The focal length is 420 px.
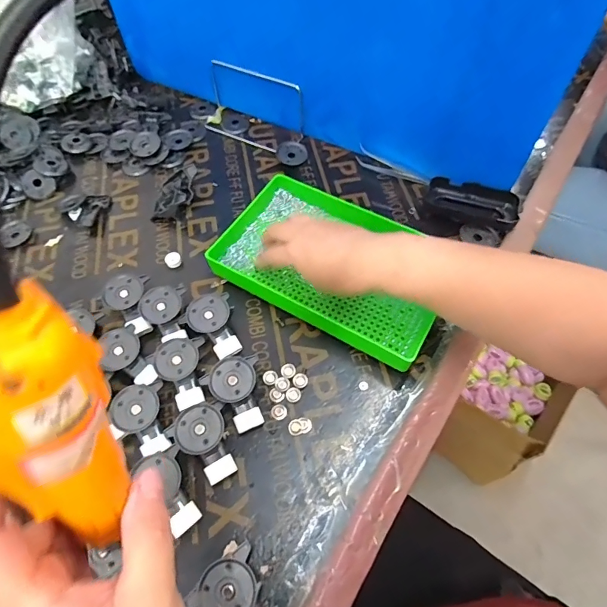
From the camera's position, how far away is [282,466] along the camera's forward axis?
0.37 meters

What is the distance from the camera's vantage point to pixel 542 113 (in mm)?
431

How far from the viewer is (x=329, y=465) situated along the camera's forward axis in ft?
1.22

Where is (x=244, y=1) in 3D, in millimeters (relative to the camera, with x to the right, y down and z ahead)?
(-75, -382, 525)

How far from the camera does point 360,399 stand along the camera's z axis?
402mm

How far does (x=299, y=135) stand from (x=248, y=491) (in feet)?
1.53

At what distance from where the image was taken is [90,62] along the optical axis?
647 mm

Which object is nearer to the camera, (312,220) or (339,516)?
(339,516)

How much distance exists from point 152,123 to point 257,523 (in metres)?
0.54

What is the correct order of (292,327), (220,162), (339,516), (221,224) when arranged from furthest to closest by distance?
(220,162) > (221,224) > (292,327) > (339,516)

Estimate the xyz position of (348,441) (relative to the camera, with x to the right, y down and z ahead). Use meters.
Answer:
(0.042, 0.127, 0.383)

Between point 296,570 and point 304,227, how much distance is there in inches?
11.66

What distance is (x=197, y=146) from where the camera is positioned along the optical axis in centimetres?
59.8

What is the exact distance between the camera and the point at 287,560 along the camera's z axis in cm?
33.8

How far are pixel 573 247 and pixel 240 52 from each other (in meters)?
0.68

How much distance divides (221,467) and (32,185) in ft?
1.49

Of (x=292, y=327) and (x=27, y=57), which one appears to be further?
(x=27, y=57)

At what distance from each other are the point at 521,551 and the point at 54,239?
44.48 inches

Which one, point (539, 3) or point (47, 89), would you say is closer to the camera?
point (539, 3)

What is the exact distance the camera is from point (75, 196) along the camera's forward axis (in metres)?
0.54

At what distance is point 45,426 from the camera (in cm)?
12.1

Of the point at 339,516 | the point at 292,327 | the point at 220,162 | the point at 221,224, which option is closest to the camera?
the point at 339,516

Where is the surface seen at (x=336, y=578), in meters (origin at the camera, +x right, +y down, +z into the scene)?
(0.026, 0.214, 0.323)
